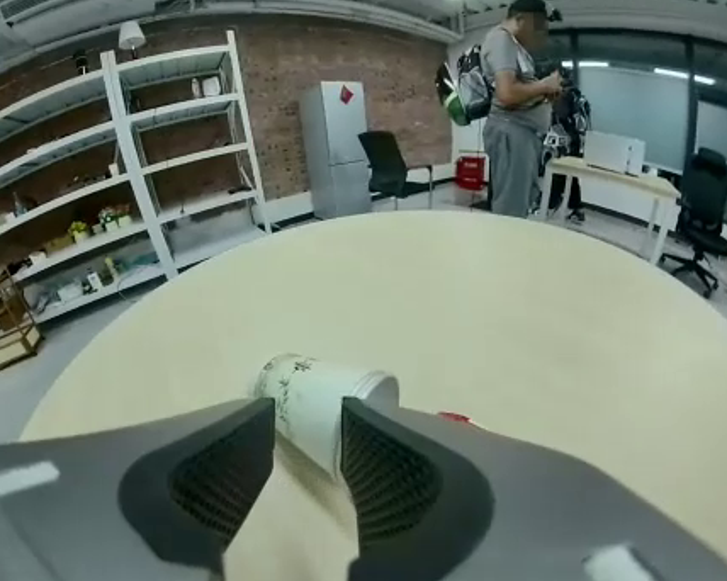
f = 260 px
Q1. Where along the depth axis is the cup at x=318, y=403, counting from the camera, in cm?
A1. 13.8 centimetres.

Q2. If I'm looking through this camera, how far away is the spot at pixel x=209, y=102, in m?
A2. 1.484 metres.

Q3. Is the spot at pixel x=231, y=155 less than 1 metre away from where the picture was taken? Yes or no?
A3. No.

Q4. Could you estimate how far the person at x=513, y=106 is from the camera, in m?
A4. 1.081 metres.

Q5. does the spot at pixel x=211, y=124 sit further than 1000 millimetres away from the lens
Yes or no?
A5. Yes.

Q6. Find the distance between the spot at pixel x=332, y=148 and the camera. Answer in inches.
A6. 93.8 inches.

